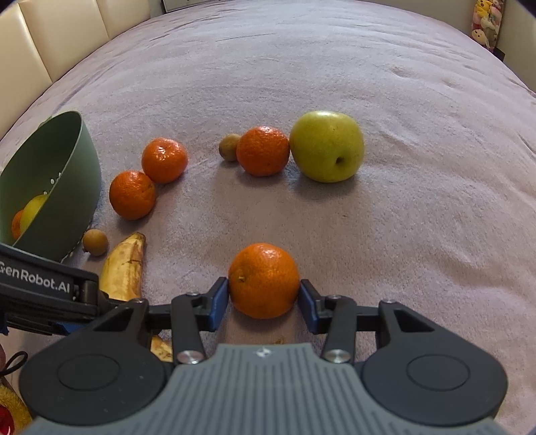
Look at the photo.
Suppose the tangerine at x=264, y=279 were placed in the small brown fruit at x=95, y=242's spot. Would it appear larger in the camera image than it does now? No
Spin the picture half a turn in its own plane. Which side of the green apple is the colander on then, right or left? Right
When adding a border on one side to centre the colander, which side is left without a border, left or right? Right
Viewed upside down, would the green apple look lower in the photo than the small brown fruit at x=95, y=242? Yes
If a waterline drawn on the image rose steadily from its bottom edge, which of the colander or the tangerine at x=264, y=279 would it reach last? The colander
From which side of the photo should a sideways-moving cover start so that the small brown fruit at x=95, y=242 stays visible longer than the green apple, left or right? Right
